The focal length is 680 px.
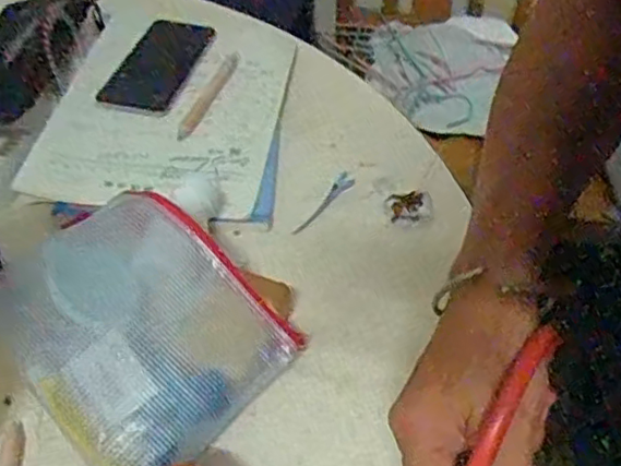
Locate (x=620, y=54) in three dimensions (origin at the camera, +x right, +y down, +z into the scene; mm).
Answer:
(169, -97, 368)

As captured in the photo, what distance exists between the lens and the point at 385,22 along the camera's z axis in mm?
1274

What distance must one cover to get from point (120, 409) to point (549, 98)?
1.057 feet

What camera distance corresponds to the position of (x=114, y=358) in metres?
0.447

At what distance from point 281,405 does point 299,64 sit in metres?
0.394

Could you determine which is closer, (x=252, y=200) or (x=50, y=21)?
(x=252, y=200)

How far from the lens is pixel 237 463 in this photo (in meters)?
0.444

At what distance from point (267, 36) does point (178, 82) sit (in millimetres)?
136

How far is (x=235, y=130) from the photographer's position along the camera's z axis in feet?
2.122

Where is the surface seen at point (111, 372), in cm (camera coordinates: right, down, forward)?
(-12.9, 9.1, 44.1)

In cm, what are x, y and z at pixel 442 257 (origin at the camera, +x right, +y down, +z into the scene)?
(10.8, 2.0, 55.0)

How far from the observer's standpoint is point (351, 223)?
58.8 cm

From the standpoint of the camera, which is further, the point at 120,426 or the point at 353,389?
the point at 353,389

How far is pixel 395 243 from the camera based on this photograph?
22.52 inches

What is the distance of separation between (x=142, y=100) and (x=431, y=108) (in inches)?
23.73

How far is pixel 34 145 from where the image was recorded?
63.4 cm

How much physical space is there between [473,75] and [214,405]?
0.866 metres

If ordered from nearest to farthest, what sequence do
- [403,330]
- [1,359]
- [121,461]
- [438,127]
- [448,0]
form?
[121,461] < [1,359] < [403,330] < [438,127] < [448,0]

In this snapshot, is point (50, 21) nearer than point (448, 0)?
Yes

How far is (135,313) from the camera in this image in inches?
18.38

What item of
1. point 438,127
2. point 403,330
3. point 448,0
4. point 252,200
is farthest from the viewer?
point 448,0

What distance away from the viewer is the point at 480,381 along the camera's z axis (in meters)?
0.306
